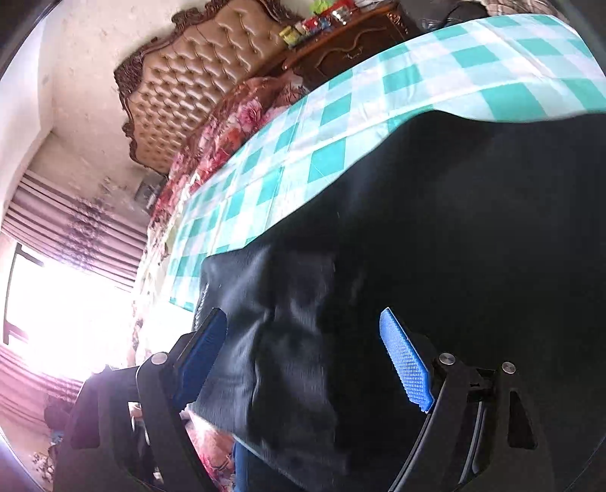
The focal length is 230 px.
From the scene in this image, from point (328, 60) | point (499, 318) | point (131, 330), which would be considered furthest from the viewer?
point (131, 330)

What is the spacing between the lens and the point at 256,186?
0.393m

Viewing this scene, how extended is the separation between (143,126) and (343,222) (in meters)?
2.258

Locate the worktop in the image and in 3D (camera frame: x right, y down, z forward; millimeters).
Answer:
(341, 102), at (56, -227, 303)

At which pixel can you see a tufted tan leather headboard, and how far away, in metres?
(182, 87), 1.186 metres

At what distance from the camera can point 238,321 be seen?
0.196 metres

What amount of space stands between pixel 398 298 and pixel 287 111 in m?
0.466

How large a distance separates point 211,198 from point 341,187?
50.0cm

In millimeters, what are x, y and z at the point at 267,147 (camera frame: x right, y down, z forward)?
(-75, -207, 432)

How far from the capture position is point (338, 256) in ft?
0.495

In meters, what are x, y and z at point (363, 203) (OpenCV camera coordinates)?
(0.040, -0.033, 0.157)

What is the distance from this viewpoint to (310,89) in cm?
89.1

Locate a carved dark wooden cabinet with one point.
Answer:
(352, 45)

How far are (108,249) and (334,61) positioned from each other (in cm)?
266.2

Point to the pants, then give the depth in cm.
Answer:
(436, 235), 12.8 cm

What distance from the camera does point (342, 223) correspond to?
0.544ft

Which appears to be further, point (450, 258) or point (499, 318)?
point (450, 258)

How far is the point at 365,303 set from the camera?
14.1 cm

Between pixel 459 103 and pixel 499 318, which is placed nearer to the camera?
pixel 499 318

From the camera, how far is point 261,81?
3.108 feet

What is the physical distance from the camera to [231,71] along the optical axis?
1097 mm
